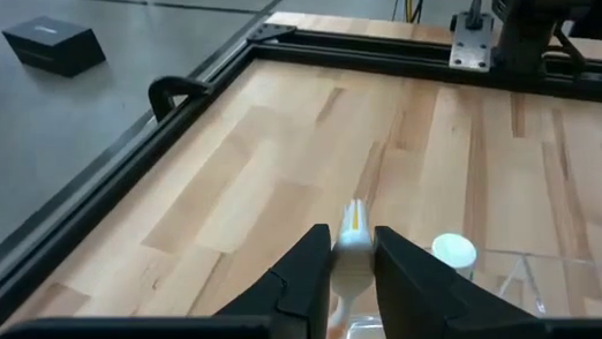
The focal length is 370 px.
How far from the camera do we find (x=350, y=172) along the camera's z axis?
14.80 inches

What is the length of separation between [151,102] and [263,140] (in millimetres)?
168

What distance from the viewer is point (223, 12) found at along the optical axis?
9.682ft

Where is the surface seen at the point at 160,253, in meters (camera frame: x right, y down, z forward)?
(-0.119, 0.071, 0.321)

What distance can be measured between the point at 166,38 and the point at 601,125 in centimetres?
275.2

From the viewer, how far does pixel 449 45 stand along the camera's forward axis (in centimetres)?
51.9

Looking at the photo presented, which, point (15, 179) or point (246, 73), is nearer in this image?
point (246, 73)

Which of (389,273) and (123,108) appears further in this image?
(123,108)

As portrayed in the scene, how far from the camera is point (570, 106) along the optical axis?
42.7 cm

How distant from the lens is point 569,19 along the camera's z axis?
0.41 metres

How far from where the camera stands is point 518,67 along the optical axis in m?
0.45

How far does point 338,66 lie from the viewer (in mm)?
527

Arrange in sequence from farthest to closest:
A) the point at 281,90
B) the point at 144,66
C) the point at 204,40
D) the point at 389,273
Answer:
the point at 204,40 → the point at 144,66 → the point at 281,90 → the point at 389,273

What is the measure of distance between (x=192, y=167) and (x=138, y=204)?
64mm

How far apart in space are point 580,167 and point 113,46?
114.01 inches

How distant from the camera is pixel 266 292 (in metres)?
0.07

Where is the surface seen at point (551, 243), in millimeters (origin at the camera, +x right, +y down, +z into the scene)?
(207, 61, 296)

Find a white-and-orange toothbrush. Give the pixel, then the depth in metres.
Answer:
(351, 228), 0.103 metres
